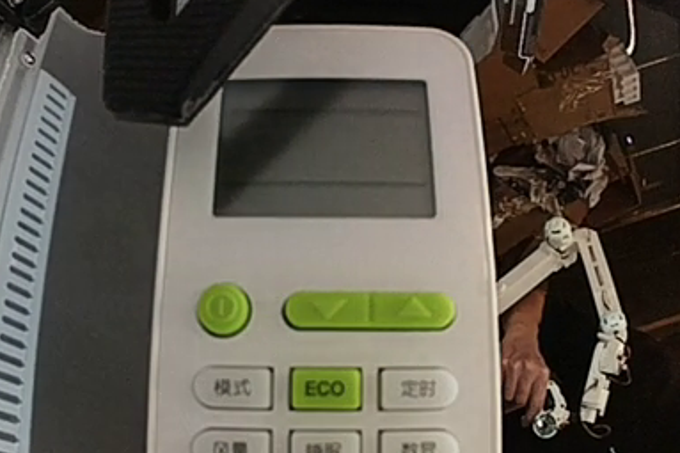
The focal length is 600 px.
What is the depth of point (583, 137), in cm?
309.4
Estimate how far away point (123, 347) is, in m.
0.39
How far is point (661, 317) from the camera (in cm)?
464.0
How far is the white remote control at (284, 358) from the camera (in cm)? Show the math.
Actual size ≈ 5.3 cm
Endpoints: (153, 358), (496, 358)
Size in the image = 496 - 153 = 343 px
Distance = focal length * actual size / size in the image = 600 * 5.3 / 343 = 9.3 cm
